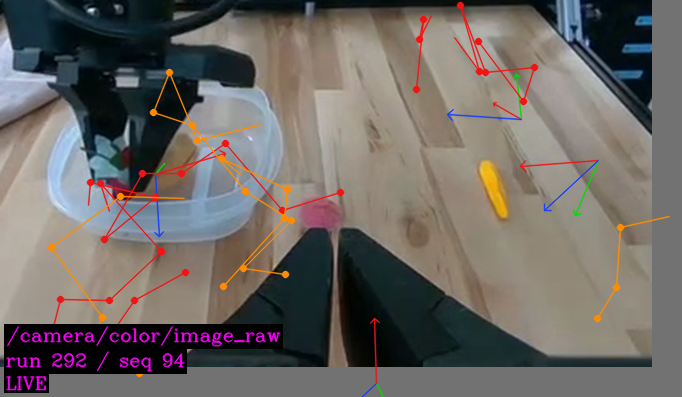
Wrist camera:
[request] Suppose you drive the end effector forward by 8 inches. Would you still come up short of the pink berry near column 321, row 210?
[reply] Yes.
